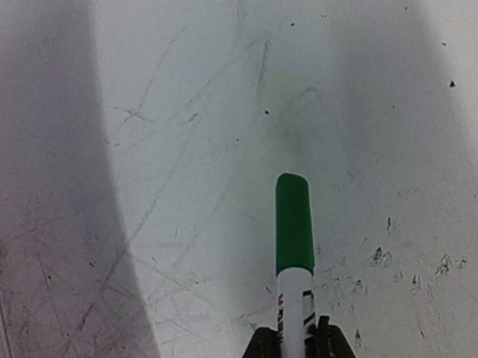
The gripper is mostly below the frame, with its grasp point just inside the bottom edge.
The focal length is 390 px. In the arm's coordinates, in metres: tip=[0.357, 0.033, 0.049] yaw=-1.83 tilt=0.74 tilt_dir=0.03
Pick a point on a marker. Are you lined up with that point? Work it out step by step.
Marker: at (295, 241)
Where the gripper would land if lowered vertically: (304, 343)
Gap right in the picture ≈ -0.006 m
Gap up in the picture ≈ 0.027 m
Picture right, in the arm's axes = (cos(yaw), sin(yaw)) = (cos(-1.83), sin(-1.83)) = (-0.256, -0.967)
Picture up, in the arm's axes = (-sin(yaw), cos(yaw)) = (0.967, -0.256)
Move = gap right * picture right + gap up * picture up = -0.006 * (-0.256, -0.967) + 0.027 * (0.967, -0.256) = (0.028, -0.001) m
Goal = tip + move = (0.357, 0.033) + (0.028, -0.001) = (0.385, 0.032) m
Length of the move = sqrt(0.028^2 + (-0.001)^2) = 0.028 m
Lined up (within 0.02 m)? 0.028 >= 0.02, so no
